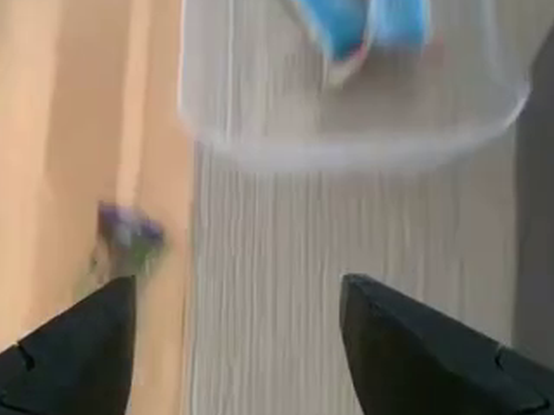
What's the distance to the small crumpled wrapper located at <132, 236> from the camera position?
31.4 centimetres
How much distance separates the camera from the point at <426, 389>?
7.8 centimetres
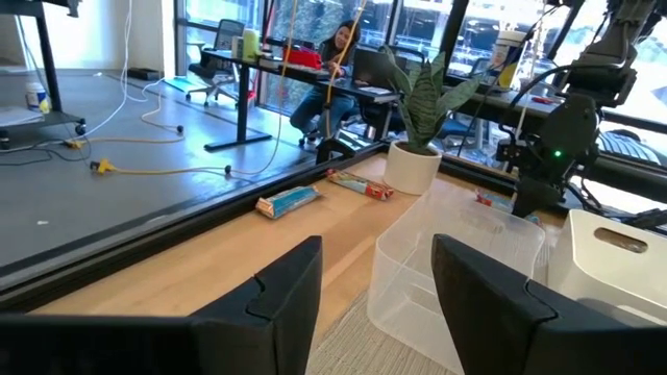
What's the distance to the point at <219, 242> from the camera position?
39.2 centimetres
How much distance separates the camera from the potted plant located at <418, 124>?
59.0 centimetres
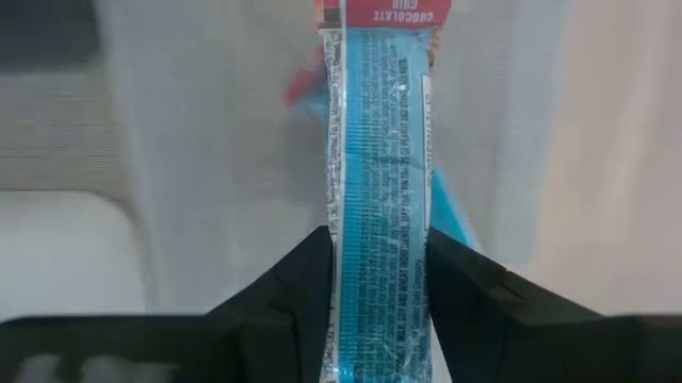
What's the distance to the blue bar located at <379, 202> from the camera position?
9.3 centimetres
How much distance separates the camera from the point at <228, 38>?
13.3 centimetres
